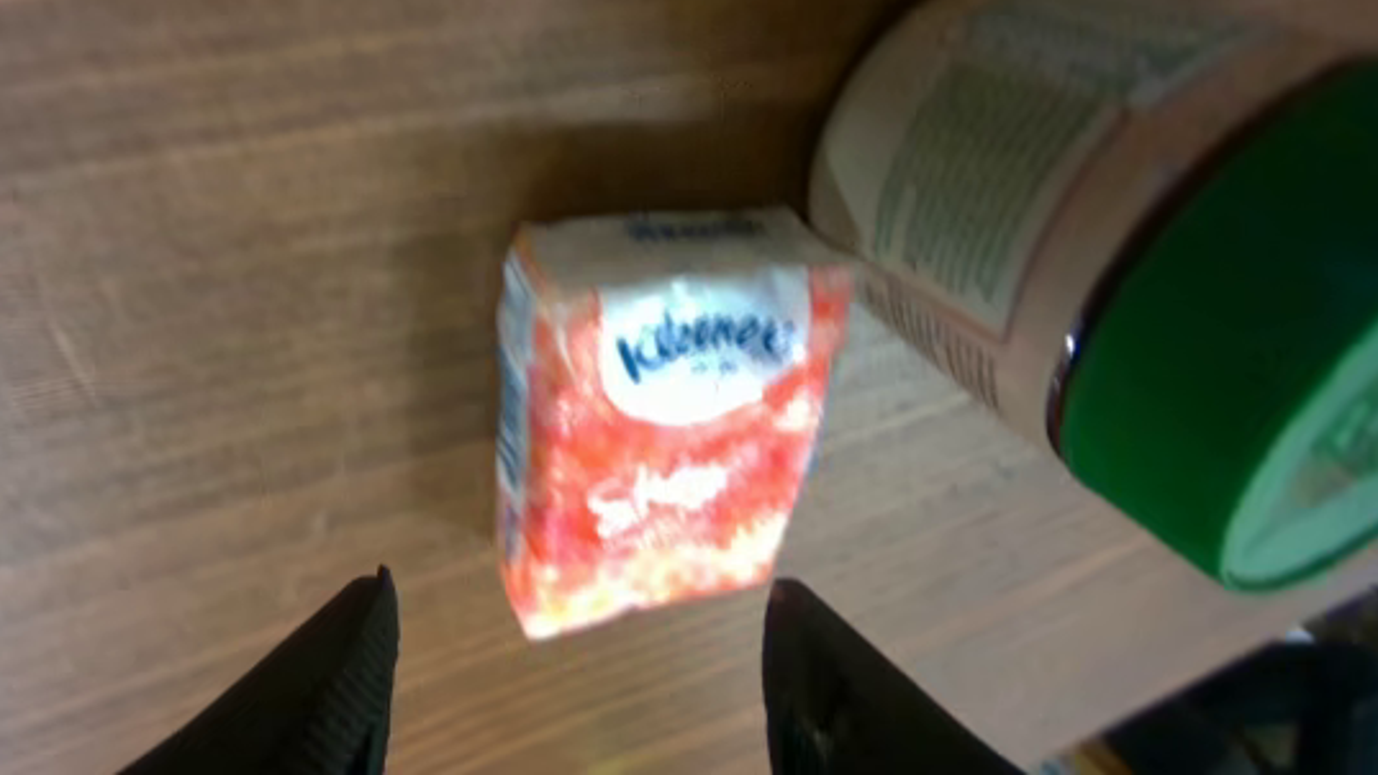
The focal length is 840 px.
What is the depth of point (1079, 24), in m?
0.116
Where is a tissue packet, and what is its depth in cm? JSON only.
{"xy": [671, 316], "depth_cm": 12.2}
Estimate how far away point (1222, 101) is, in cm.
9.6
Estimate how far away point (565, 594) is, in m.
0.148
